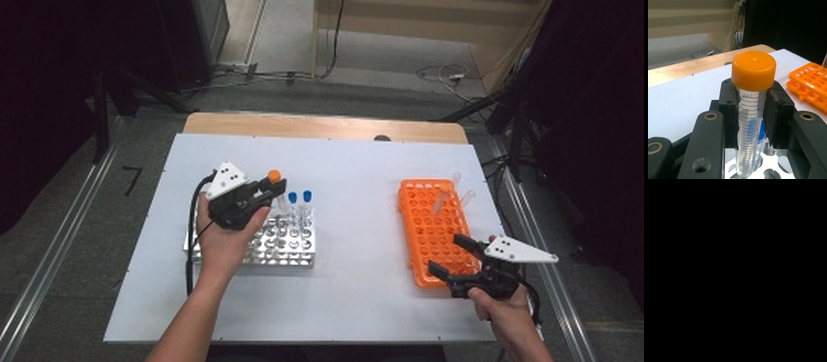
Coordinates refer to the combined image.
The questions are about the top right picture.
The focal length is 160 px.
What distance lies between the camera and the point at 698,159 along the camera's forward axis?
0.166 feet

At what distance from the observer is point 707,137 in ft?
0.20

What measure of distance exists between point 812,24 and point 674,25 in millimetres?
1150

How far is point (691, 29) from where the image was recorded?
5.202ft

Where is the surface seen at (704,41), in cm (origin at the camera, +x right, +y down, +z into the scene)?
(-46.2, -66.9, 223.3)

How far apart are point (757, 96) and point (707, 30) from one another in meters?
1.77

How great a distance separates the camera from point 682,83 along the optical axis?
37.3 cm

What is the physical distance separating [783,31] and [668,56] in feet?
4.09

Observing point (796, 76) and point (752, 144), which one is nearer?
point (752, 144)

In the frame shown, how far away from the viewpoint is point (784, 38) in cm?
133.4

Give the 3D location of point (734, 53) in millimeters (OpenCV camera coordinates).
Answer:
(-10, -132, 593)

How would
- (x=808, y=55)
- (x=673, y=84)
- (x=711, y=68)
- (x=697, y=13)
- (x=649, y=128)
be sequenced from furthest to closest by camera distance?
(x=697, y=13), (x=808, y=55), (x=711, y=68), (x=673, y=84), (x=649, y=128)

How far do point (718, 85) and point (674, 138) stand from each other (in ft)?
0.55

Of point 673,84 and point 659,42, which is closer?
point 673,84

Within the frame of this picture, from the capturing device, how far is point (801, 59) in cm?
57.7

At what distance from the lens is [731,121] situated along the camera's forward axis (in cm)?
8.1

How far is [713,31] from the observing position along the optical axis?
174.9cm
